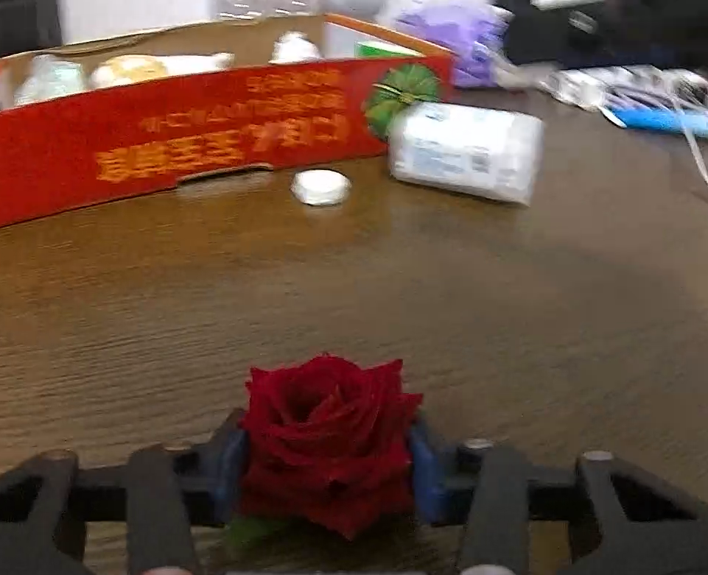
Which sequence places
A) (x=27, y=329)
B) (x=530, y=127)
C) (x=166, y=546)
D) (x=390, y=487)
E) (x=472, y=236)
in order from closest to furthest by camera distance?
(x=166, y=546) → (x=390, y=487) → (x=27, y=329) → (x=472, y=236) → (x=530, y=127)

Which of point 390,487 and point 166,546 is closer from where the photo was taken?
point 166,546

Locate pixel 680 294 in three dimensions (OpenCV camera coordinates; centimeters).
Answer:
(16.9, 0.4, 24.8)

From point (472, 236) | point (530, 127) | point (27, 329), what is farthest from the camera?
point (530, 127)

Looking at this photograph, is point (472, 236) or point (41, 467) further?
point (472, 236)

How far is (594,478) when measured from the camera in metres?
0.084

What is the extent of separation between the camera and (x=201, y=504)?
9.3cm

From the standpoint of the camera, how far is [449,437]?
6.85 inches

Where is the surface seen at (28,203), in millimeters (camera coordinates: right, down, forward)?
(-189, -49, 278)

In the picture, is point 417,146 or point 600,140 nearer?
point 417,146

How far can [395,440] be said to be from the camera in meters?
0.133

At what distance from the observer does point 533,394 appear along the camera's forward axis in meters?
0.191

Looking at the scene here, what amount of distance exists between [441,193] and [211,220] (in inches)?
5.37

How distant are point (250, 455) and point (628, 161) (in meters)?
0.401

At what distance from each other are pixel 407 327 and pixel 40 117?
223mm

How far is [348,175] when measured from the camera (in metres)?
0.337

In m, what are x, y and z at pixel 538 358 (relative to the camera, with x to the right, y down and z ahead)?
(0.073, 0.028, 0.207)

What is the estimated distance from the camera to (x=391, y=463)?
12.8 cm

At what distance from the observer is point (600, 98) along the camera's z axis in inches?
20.98

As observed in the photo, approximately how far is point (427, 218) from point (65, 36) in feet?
1.689

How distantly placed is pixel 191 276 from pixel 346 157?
0.152m

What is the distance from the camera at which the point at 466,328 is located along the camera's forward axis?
22.1cm

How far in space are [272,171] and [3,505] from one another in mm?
287
